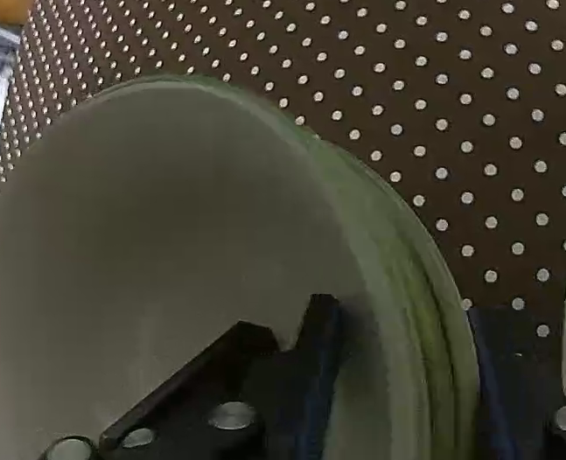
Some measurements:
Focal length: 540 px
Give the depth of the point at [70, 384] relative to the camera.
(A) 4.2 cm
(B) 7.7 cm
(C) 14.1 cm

(C)

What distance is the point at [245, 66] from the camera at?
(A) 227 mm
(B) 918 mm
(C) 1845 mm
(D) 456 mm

(A)

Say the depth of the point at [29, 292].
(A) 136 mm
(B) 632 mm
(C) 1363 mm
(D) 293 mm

(A)

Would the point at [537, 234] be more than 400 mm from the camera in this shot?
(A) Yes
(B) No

(B)

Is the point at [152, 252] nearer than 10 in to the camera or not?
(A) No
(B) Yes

(B)

